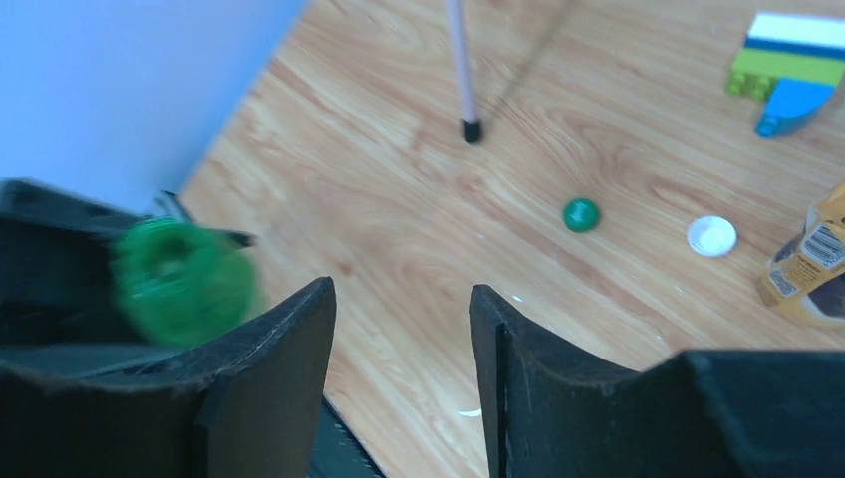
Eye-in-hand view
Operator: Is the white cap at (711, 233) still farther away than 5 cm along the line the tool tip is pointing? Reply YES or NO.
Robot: YES
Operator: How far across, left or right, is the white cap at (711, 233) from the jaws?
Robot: Roughly 22.9 cm to the right.
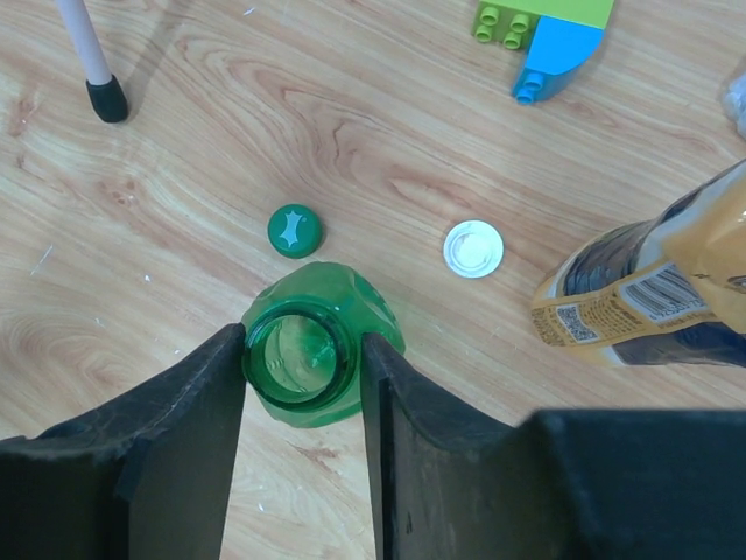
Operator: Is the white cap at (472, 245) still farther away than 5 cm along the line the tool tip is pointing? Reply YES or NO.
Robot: YES
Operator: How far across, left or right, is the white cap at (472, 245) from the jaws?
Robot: Roughly 8.6 cm to the right.
